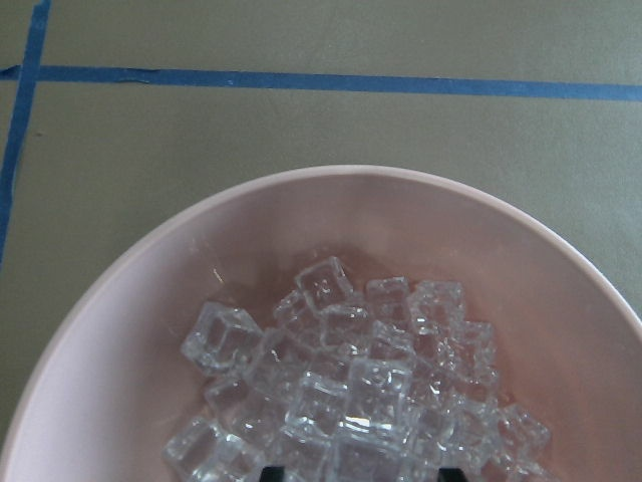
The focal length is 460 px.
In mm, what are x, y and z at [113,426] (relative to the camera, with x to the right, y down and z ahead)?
(-75, 67, 167)

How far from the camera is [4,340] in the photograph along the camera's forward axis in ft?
0.750

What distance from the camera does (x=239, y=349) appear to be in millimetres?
195

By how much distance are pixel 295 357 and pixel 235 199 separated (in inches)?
2.98

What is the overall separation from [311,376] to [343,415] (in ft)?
0.062

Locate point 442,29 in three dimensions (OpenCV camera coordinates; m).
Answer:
(0.073, -0.127, 0.281)

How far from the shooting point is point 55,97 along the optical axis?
0.260m

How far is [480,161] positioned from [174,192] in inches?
6.73

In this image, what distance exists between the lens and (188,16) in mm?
275

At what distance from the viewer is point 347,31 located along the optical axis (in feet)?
0.909

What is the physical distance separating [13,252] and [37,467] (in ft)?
0.466

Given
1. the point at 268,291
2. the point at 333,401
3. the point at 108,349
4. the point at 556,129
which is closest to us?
the point at 108,349

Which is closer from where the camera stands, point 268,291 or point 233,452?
point 233,452

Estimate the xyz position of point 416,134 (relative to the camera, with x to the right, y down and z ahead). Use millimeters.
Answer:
(54, -60, 264)

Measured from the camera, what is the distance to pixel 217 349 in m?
0.194

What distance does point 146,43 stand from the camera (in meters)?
0.270

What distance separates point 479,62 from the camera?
27.6 centimetres

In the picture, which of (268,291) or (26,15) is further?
(26,15)

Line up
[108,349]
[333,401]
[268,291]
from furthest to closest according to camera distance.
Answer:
[268,291] > [333,401] > [108,349]

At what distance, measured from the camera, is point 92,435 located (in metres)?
0.157

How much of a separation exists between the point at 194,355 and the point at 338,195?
92 millimetres

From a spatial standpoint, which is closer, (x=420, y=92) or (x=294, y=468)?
(x=294, y=468)

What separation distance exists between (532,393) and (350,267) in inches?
3.61
